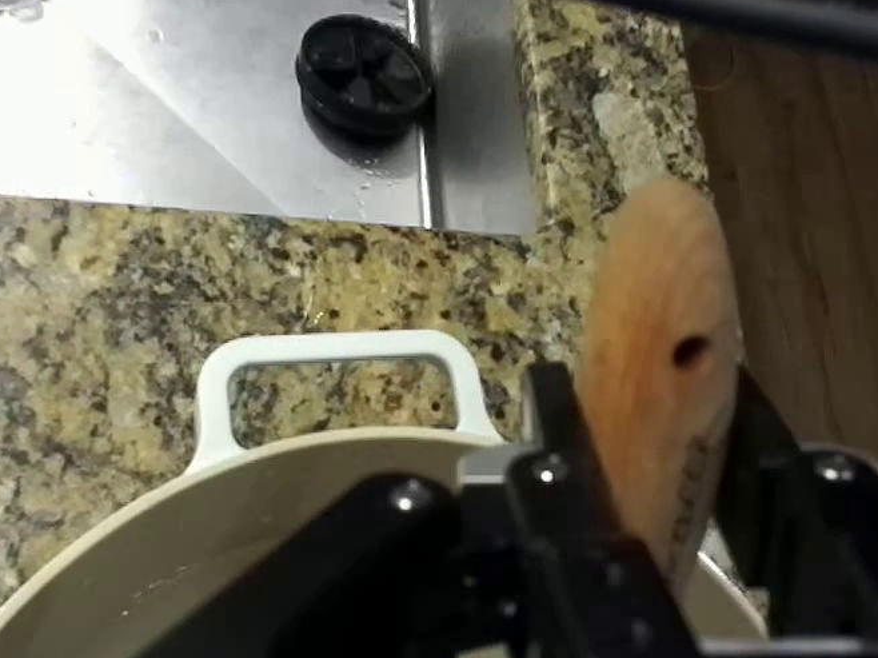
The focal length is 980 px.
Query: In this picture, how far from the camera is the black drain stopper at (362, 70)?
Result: Approximately 604 mm
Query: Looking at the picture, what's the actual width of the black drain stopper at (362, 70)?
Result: Approximately 85 mm
